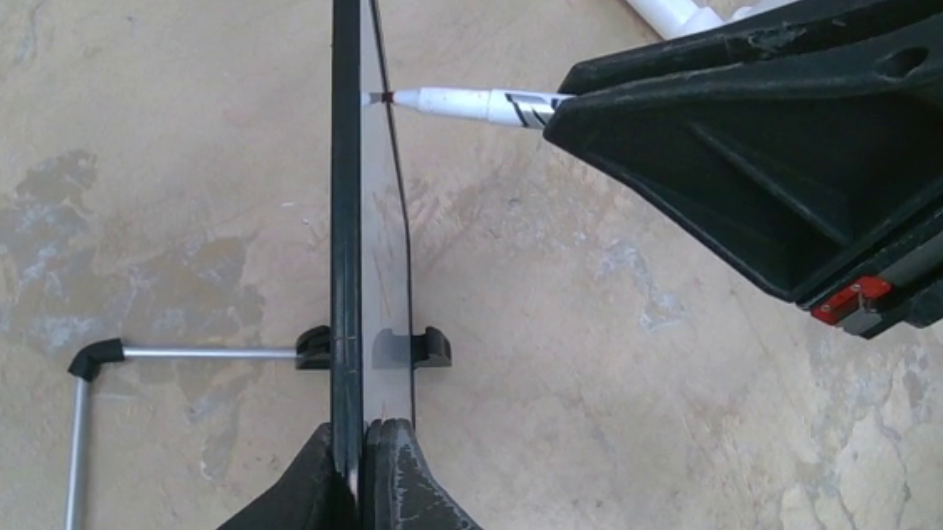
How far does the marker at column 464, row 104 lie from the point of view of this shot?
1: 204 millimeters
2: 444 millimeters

1

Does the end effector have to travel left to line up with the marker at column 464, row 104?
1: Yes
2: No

2

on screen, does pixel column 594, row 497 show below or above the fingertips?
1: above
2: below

2

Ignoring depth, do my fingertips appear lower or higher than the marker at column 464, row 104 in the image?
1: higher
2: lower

2

